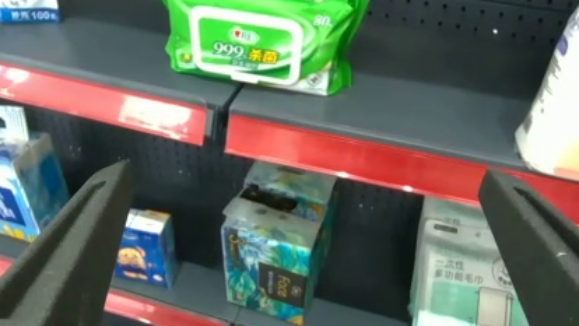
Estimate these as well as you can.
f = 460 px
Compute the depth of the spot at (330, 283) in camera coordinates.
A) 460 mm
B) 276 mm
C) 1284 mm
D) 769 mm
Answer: D
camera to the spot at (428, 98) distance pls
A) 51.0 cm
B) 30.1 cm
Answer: A
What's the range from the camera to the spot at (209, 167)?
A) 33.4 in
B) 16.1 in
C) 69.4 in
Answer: A
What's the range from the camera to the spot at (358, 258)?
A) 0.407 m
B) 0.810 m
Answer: B
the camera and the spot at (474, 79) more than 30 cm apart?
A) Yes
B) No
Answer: A
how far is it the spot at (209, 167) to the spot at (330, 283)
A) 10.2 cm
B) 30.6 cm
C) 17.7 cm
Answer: B
